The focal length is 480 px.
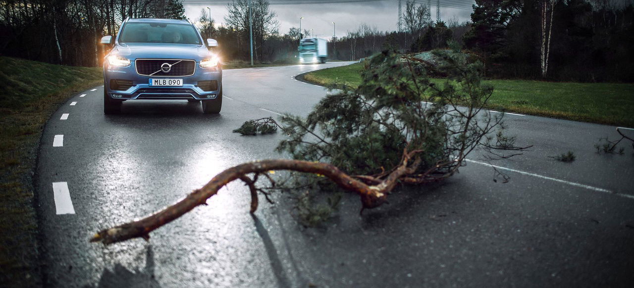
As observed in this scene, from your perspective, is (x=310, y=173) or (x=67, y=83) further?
(x=67, y=83)

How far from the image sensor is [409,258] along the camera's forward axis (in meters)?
3.19

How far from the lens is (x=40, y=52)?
33.8 metres

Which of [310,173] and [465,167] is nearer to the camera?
[310,173]

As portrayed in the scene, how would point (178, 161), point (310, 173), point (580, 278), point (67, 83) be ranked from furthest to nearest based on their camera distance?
point (67, 83) > point (178, 161) > point (310, 173) > point (580, 278)

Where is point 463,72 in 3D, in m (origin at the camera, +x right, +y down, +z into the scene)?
(1.73, -0.84, 5.67)

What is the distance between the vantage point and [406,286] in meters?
2.79

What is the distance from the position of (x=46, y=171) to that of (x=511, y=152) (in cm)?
616

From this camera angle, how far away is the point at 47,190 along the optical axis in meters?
4.74

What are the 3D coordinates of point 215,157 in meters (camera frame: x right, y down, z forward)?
(-1.33, 0.18, 6.29)

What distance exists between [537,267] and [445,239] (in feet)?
2.15

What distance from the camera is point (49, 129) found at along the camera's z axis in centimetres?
857

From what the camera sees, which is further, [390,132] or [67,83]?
[67,83]

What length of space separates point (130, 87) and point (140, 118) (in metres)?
0.70

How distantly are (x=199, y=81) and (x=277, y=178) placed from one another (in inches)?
223

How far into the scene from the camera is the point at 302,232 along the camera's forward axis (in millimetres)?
3625

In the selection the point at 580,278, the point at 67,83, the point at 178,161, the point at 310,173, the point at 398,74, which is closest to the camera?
the point at 580,278

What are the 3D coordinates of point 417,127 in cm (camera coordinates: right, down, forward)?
(105, -17, 503)

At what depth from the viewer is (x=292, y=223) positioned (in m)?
3.81

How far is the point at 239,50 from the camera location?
7494 cm

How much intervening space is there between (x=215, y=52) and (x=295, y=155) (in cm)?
671

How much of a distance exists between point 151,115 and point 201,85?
143 cm

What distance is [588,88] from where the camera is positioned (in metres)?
22.1
